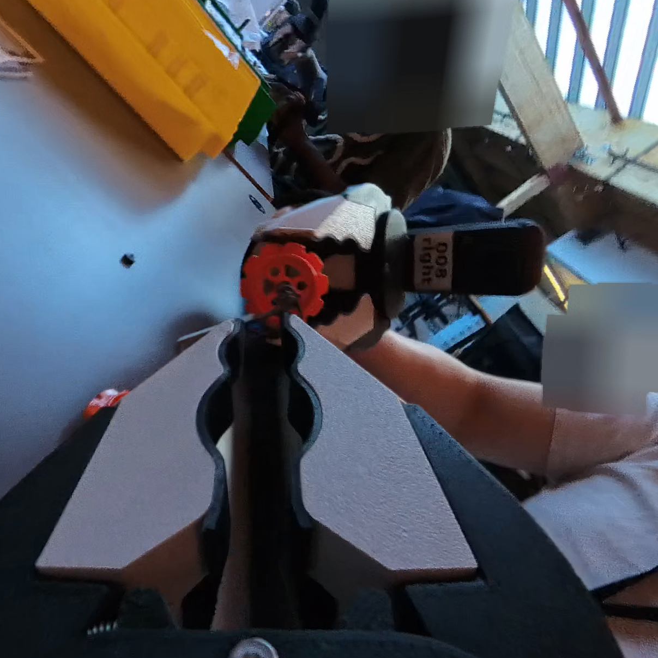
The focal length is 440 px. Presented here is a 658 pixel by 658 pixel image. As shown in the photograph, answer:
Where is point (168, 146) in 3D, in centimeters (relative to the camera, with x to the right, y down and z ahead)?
(-17.6, -19.3, 46.7)

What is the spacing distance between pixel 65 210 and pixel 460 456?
25.2cm

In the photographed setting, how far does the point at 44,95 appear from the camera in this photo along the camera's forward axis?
0.305m

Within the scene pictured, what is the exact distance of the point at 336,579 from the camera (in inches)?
2.68

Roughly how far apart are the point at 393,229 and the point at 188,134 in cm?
28.0

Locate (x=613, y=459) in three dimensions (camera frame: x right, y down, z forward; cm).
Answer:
(26.1, 12.7, 45.0)

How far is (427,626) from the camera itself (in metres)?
0.057

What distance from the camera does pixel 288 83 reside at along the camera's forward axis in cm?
111.1

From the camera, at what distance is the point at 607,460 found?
450 mm

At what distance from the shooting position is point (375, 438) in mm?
87

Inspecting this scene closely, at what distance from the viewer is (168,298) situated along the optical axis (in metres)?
0.274

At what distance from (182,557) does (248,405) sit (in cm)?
21.2

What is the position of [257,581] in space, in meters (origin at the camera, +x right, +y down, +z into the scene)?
(-0.032, 0.111, 0.180)

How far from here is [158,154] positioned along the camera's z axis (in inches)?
16.87

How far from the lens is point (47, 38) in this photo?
0.372 meters
